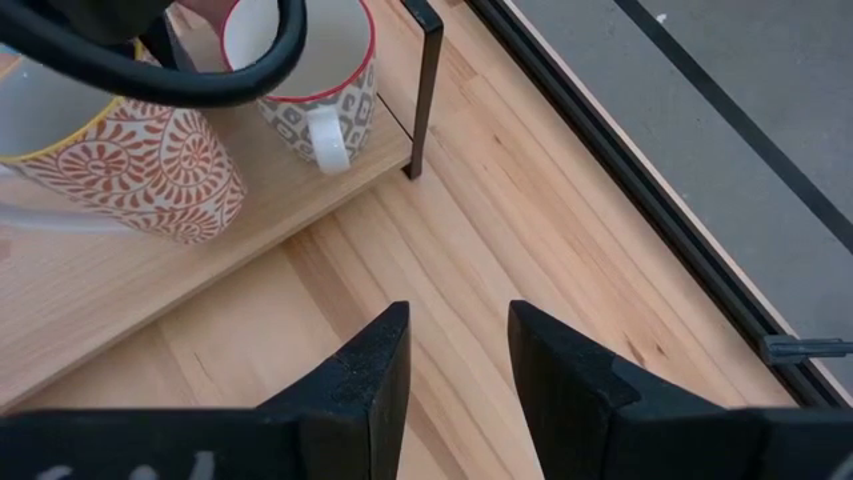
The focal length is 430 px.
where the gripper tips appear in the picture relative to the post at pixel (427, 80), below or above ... below
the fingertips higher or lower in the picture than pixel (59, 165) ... lower
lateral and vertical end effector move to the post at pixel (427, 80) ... 0.9 centimeters to the left / 5.6 centimeters up
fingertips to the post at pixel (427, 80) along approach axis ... 16.9 centimeters
